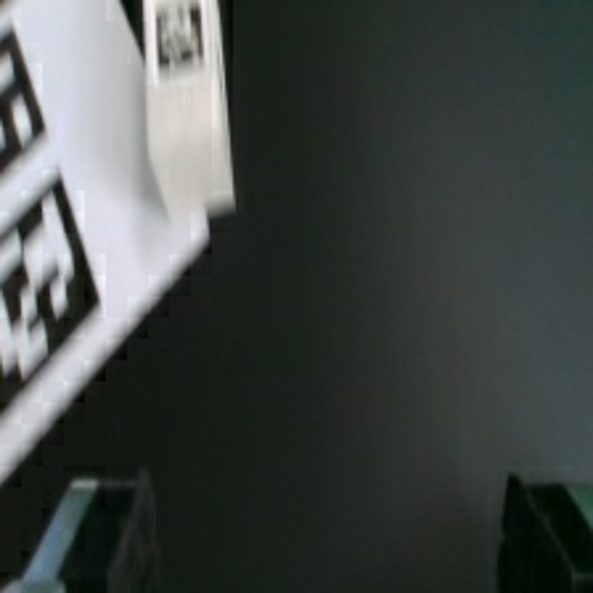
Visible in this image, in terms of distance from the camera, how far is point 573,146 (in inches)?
8.10

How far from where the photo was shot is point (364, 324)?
0.184 m

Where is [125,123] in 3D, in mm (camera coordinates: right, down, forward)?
(-88, -48, 210)

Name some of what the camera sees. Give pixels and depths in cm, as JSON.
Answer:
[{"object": "marker board", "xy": [54, 252], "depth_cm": 19.4}, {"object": "leg", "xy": [186, 107], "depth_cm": 17.6}]

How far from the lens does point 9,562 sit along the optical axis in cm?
16.3

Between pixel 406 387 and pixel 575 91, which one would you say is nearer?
pixel 406 387

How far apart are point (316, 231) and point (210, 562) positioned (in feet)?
0.302

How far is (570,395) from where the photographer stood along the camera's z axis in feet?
0.579

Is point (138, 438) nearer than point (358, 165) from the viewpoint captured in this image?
Yes

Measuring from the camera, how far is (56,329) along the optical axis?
0.608 feet

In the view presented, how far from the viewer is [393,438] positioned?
17.3 cm

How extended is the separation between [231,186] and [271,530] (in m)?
0.090

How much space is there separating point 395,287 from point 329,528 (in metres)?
0.066

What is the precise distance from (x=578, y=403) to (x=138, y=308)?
19.0cm

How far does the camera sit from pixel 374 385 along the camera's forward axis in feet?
0.584

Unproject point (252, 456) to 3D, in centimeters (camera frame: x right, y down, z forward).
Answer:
(-2.0, 3.8, 17.2)

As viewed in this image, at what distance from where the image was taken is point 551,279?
19.0 cm
